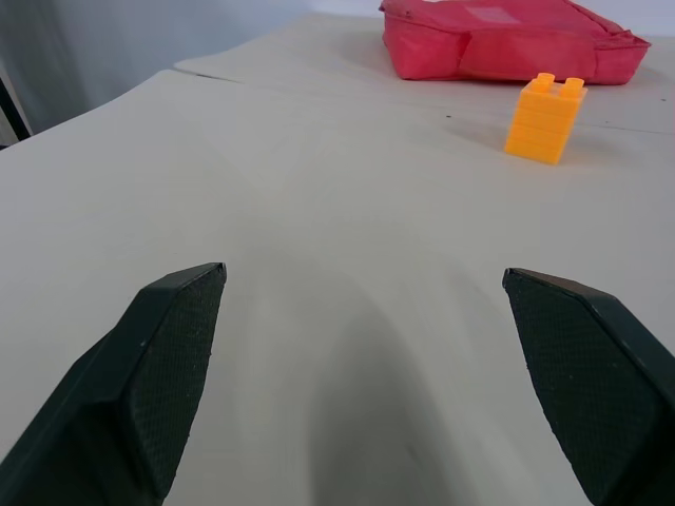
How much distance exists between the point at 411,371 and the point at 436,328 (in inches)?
0.84

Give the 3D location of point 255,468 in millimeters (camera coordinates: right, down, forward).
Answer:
(-20, 53, 102)

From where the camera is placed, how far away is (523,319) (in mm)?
95

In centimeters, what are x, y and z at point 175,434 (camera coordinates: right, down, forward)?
(-2.8, 3.1, 7.1)

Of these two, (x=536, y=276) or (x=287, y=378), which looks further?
(x=287, y=378)

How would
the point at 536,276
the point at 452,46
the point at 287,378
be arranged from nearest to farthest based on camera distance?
1. the point at 536,276
2. the point at 287,378
3. the point at 452,46

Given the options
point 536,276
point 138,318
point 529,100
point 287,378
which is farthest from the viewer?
point 529,100

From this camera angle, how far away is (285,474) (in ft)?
0.335

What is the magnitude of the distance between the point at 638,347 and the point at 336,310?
0.098 m

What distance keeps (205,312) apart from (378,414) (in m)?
0.059

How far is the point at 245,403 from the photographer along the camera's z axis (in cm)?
11.8

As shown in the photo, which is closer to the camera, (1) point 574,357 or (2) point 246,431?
(1) point 574,357

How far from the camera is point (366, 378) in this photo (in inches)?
4.99

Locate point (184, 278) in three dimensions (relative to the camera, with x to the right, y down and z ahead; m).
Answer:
(-0.032, 0.005, 0.085)

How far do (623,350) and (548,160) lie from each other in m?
0.223

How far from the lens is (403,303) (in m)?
0.154

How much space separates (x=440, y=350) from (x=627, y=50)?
39.6cm

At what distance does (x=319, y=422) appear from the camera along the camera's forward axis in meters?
0.115

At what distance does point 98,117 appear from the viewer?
0.306 meters

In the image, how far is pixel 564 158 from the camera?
10.45 inches

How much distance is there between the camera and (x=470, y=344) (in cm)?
13.9

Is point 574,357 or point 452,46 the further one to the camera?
point 452,46

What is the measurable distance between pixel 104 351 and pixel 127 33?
1030 millimetres
